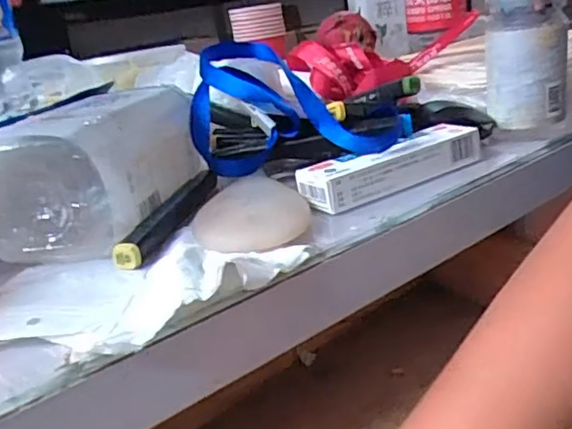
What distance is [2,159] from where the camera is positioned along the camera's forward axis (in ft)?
1.003

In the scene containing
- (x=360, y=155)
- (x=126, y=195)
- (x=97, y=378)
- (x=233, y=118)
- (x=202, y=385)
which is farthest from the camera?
(x=233, y=118)

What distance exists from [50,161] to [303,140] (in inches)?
6.54

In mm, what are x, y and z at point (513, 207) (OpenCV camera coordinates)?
(157, -5, 404)

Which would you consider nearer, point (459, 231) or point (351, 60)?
point (459, 231)

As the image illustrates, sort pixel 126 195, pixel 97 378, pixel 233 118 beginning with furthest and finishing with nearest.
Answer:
pixel 233 118 > pixel 126 195 > pixel 97 378

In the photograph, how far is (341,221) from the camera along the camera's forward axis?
0.338 metres

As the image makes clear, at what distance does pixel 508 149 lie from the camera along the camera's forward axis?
0.425 m

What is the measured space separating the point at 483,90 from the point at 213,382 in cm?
32.7

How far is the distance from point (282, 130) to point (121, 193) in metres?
0.125

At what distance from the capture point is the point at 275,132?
0.396m

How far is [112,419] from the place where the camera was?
0.250m

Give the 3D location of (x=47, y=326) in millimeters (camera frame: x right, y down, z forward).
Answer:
(-99, 46, 251)

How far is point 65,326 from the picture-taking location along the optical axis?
0.822 ft

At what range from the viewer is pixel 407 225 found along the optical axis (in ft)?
1.118

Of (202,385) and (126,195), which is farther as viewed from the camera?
(126,195)

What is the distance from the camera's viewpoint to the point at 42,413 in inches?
9.14

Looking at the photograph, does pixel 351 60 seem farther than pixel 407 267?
Yes

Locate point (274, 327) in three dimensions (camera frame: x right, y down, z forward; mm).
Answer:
(-6, 56, 295)

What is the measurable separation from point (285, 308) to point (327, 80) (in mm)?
289

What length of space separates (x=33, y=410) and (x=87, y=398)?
2.0 cm

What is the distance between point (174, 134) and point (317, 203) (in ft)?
0.365

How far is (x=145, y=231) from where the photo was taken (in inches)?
12.61
